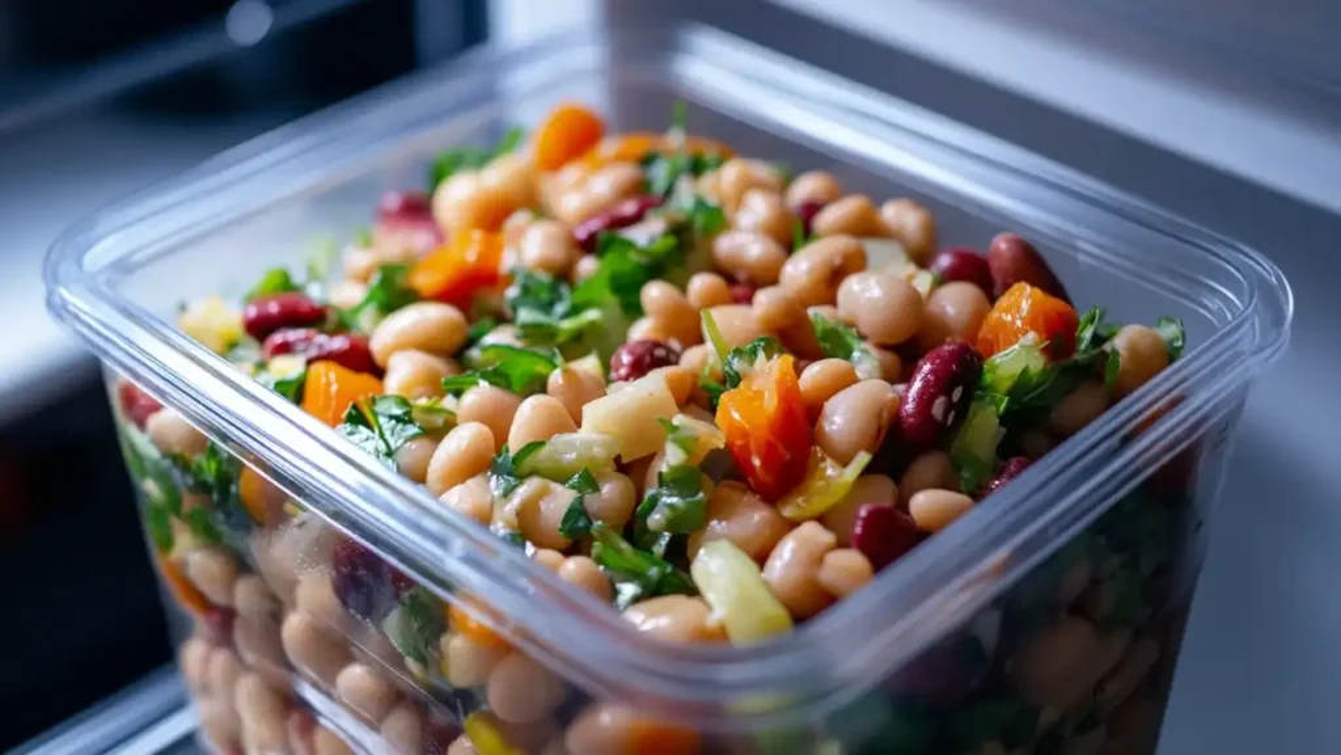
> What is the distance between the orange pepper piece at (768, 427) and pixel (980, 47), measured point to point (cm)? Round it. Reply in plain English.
distance from the orange pepper piece at (768, 427) to pixel (980, 47) is roughly 7 centimetres
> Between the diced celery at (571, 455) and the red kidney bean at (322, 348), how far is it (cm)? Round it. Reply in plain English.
A straight line from the red kidney bean at (322, 348) to the diced celery at (571, 455) would be 4 centimetres long.
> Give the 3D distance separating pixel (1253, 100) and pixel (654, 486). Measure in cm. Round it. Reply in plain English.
Between pixel (1253, 100) and pixel (654, 486), the distance is 9 centimetres.
